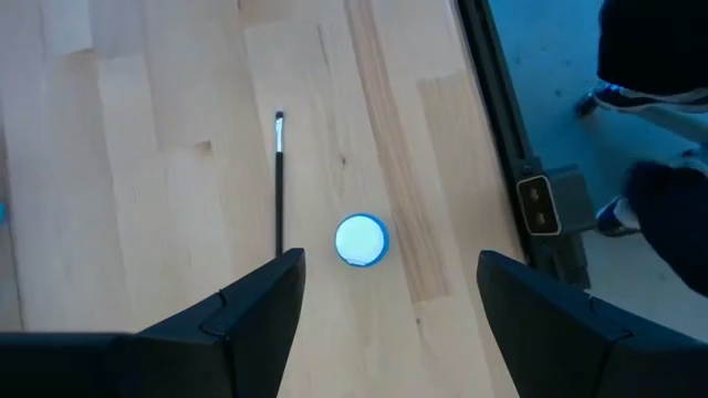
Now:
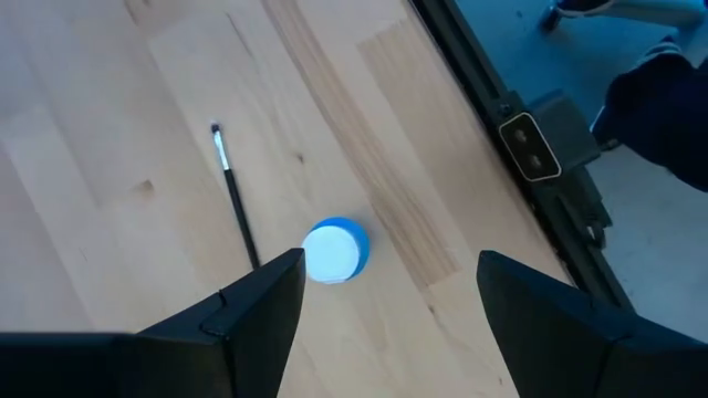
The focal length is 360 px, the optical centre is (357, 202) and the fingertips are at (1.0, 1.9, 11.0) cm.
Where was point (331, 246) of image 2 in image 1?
[362, 232]
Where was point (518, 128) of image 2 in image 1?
[533, 187]
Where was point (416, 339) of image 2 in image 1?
[397, 343]
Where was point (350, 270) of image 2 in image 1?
[371, 257]
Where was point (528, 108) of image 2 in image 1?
[546, 173]
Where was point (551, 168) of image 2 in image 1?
[552, 227]
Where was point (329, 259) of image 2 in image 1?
[357, 241]
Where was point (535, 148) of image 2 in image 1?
[543, 207]
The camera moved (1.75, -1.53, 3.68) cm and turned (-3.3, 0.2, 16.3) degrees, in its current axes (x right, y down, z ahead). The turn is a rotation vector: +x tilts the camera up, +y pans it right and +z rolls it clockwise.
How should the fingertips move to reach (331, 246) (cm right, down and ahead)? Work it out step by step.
Same point in image 1: (362, 232)
Lens distortion: small
Corrected for the turn = (362, 232) rotated by (3.3, -0.2, -16.3) degrees = (366, 209)
Shift in y = 209 − 246 = -37 px
Pixels from centre = 209 − 202 = 7 px
Depth = (focal length × move down − pixels from centre × move ahead) ÷ shift = (360 × (-1.53) − 7 × 3.68) ÷ (-37) = (-550.8 − 25.76) ÷ (-37) = -576.56 ÷ (-37) = 15.6 cm
Right of the camera = (x − centre x) × depth ÷ focal length = (331 − 357) × 15.6 ÷ 360 = -1.1 cm
Down from the camera = (y − centre y) × depth ÷ focal length = (246 − 202) × 15.6 ÷ 360 = 1.9 cm
From the fingertips = (right, down, depth) − fingertips = (-1.1, 1.9, 15.6) − (1.0, 1.9, 11.0) = (-2.1, 0.0, 4.6) cm
Between the fingers? no
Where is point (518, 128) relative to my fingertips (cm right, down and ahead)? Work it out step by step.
Same point in image 1: (533, 187)
Lens distortion: small
Corrected for the turn = (533, 187) rotated by (3.3, -0.2, -16.3) degrees = (519, 117)
Shift in y = 117 − 128 = -11 px
Pixels from centre = 117 − 202 = -85 px
Depth = (focal length × move down − pixels from centre × move ahead) ÷ shift = (360 × (-1.53) − (-85) × 3.68) ÷ (-11) = (-550.8 − (-312.8)) ÷ (-11) = -238 ÷ (-11) = 21.6 cm
Right of the camera = (x − centre x) × depth ÷ focal length = (518 − 357) × 21.6 ÷ 360 = 9.7 cm
Down from the camera = (y − centre y) × depth ÷ focal length = (128 − 202) × 21.6 ÷ 360 = -4.4 cm
From the fingertips = (right, down, depth) − fingertips = (9.7, -4.4, 21.6) − (1.0, 1.9, 11.0) = (8.7, -6.3, 10.6) cm
Between the fingers? no
